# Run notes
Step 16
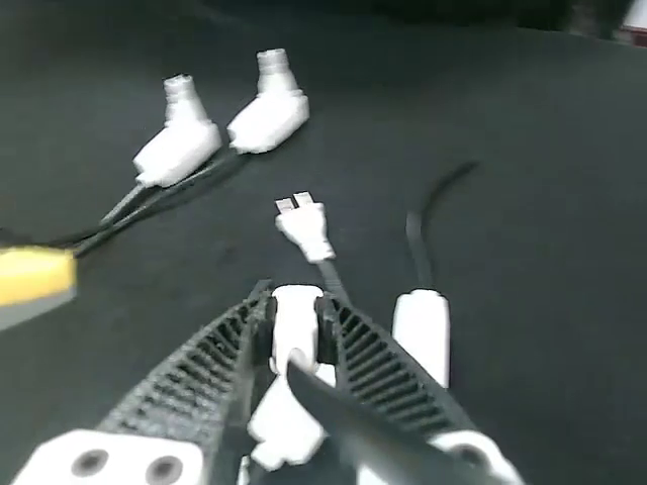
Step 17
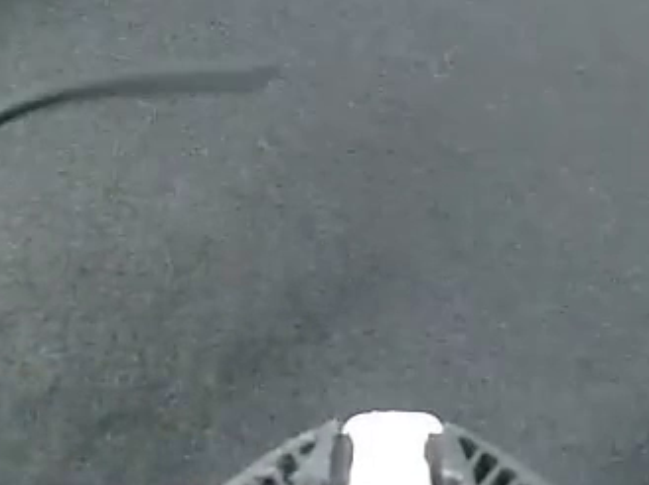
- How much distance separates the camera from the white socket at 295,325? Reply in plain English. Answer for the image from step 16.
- Maybe 12.1 centimetres.
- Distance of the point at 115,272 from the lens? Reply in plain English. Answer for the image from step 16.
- Approximately 28.0 centimetres.
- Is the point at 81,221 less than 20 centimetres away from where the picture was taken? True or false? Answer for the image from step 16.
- false
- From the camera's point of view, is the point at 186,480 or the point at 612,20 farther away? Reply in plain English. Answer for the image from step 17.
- The point at 612,20 is further.
